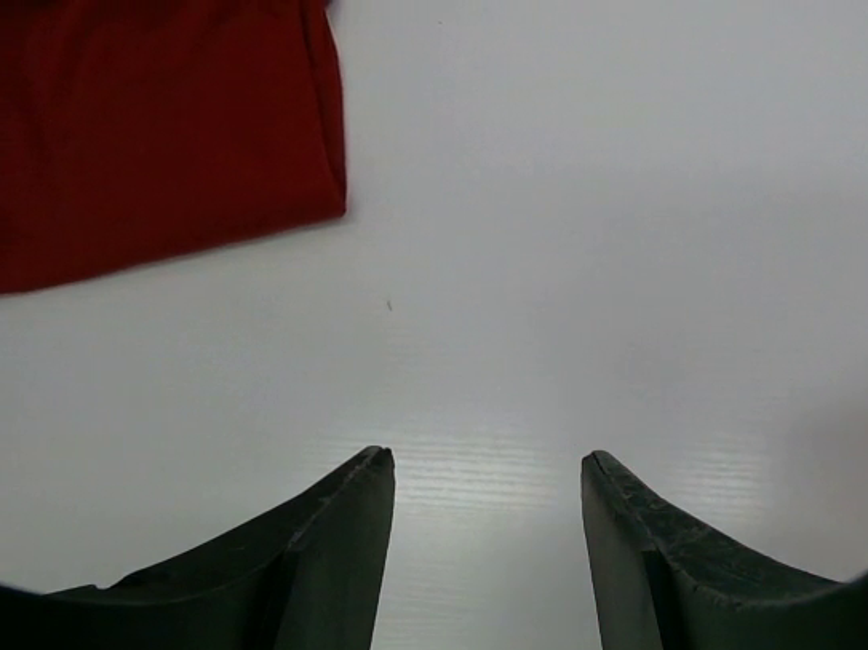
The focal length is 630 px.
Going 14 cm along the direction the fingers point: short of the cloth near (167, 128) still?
yes
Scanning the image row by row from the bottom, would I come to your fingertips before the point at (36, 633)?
no
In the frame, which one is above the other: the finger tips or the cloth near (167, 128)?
the cloth near (167, 128)
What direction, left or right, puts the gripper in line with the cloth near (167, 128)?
left
